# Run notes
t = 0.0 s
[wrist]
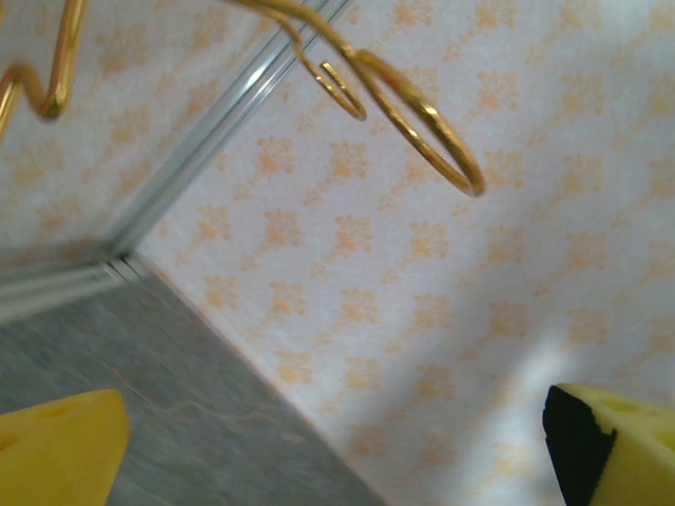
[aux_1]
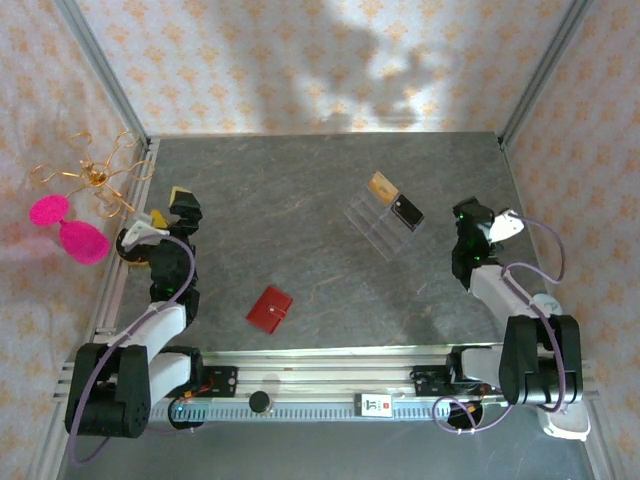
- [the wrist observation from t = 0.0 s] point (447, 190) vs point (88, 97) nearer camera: point (88, 97)
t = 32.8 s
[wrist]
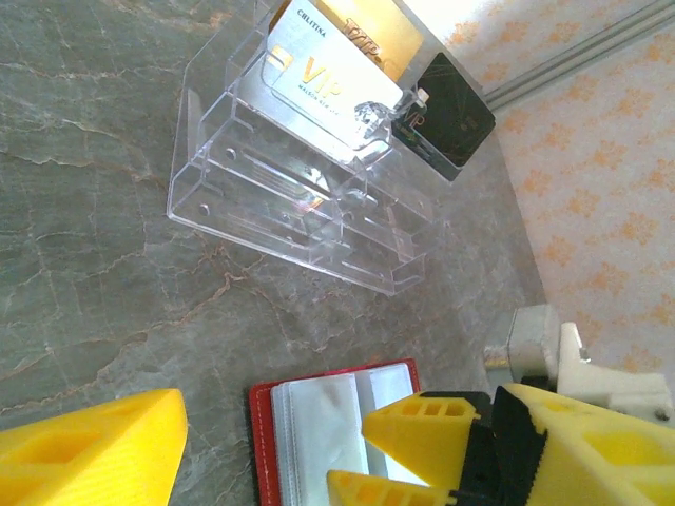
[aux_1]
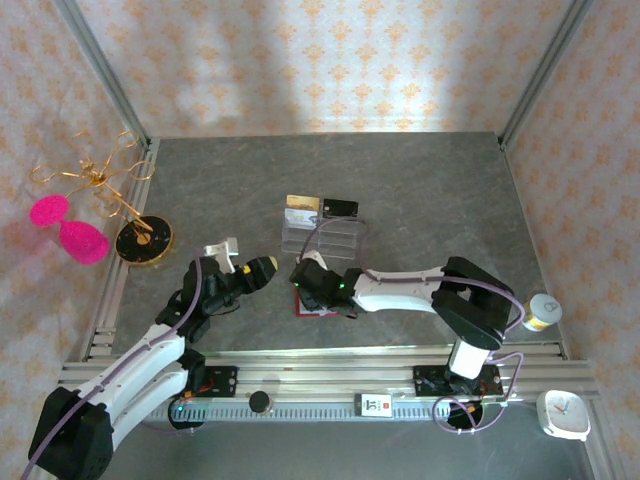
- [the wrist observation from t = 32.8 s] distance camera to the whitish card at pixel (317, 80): 0.214m
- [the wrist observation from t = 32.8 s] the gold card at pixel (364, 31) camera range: 0.220m
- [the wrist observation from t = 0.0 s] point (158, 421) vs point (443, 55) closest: point (158, 421)
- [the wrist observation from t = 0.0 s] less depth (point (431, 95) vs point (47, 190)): point (47, 190)
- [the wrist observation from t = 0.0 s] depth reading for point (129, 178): 0.490m
